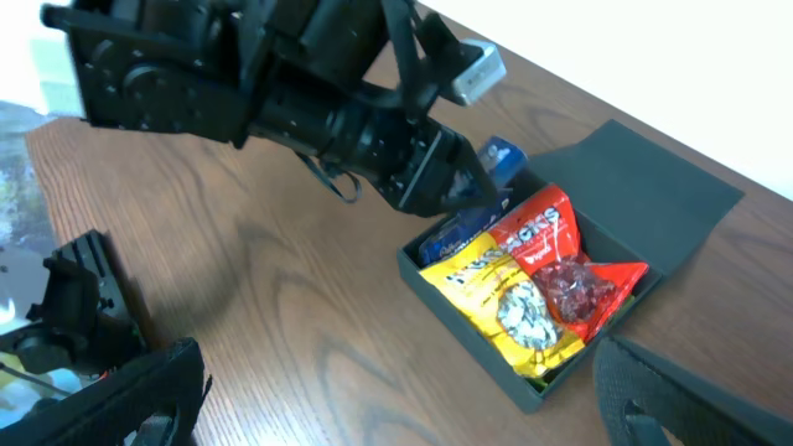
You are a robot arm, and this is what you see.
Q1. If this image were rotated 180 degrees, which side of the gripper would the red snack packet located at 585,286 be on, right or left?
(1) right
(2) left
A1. 2

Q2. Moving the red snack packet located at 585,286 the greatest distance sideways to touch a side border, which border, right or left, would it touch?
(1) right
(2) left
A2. 2

